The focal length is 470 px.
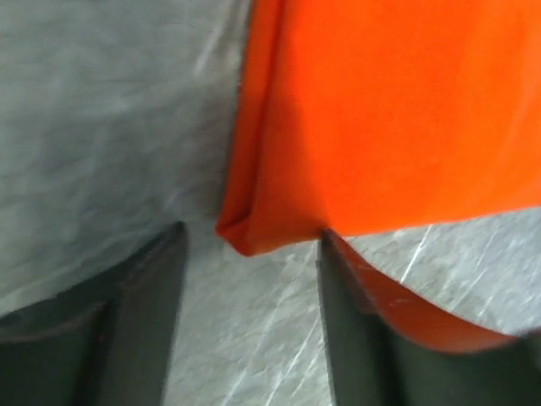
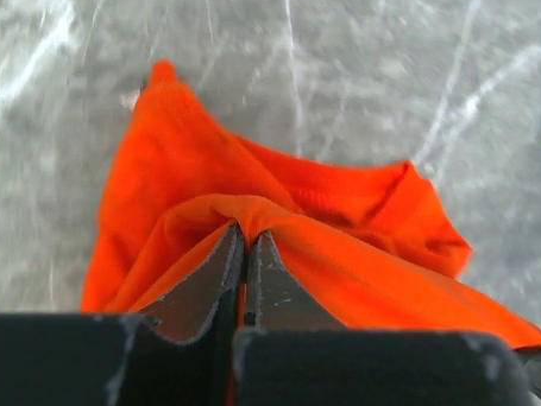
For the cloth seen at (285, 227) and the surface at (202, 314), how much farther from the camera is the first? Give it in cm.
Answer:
7.6 cm
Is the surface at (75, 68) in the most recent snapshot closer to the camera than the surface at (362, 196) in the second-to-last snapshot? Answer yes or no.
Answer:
No
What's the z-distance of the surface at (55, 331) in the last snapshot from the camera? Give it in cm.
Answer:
3.4 cm
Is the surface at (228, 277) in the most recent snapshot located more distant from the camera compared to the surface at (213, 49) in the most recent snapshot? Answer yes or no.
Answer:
No
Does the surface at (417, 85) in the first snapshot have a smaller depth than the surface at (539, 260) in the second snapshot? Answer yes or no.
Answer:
Yes
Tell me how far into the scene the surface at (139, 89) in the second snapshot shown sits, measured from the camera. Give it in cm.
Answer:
21.8 cm
